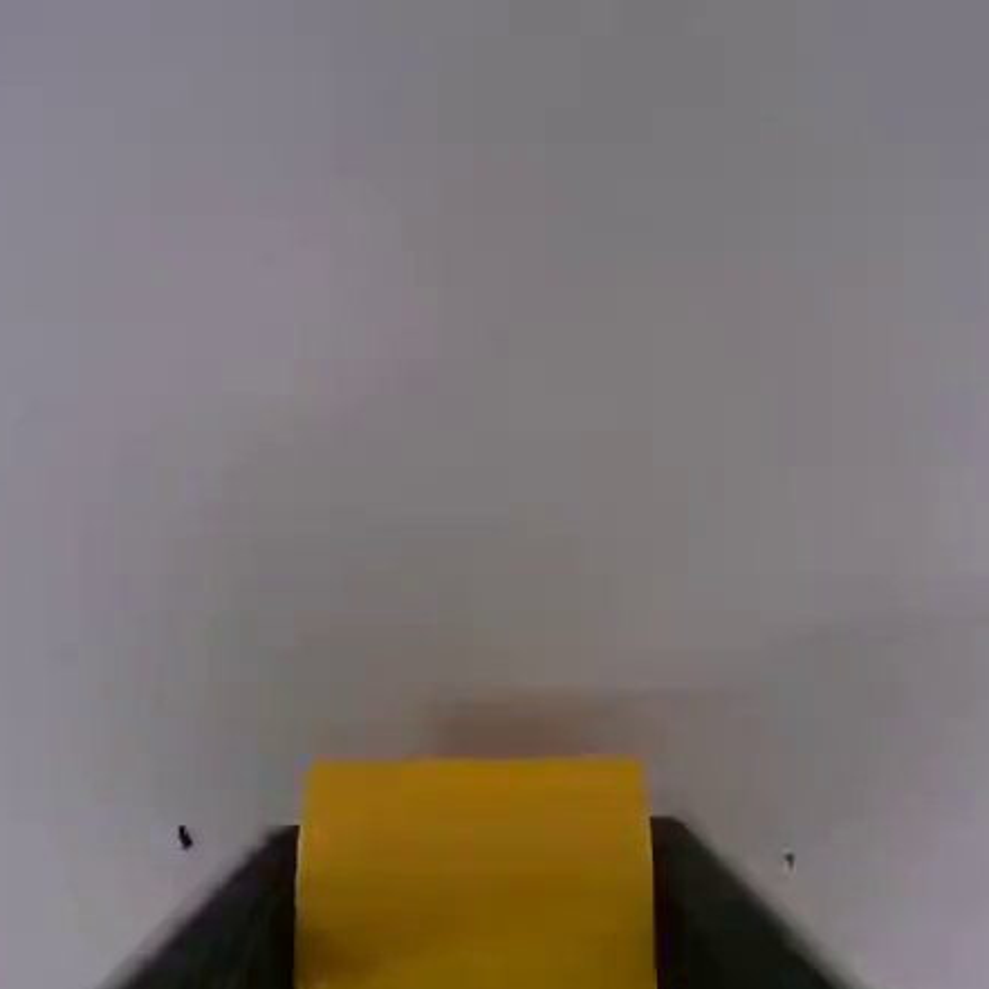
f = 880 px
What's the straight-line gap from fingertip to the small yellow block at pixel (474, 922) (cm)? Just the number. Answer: 2.0
